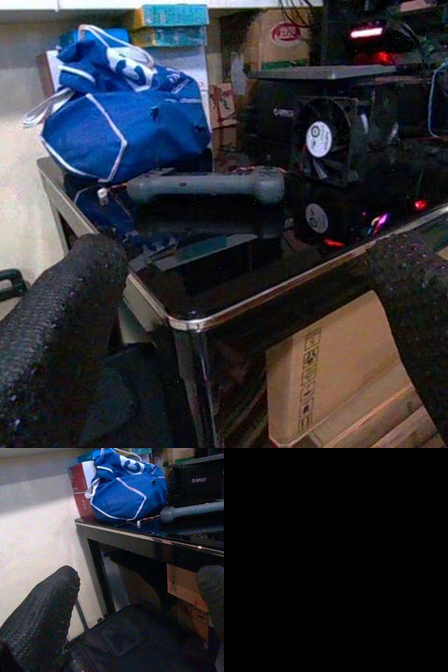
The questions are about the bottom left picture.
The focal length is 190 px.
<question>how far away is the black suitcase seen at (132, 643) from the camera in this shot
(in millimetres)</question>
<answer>The depth is 780mm.</answer>
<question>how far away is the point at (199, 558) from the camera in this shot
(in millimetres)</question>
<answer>The depth is 401mm.</answer>
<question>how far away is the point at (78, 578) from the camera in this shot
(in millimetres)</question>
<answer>The depth is 108mm.</answer>
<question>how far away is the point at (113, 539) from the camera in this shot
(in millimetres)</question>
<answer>The depth is 671mm.</answer>
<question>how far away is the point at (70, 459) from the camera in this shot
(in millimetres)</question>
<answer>The depth is 886mm.</answer>
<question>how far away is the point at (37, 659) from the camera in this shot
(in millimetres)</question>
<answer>The depth is 63mm.</answer>
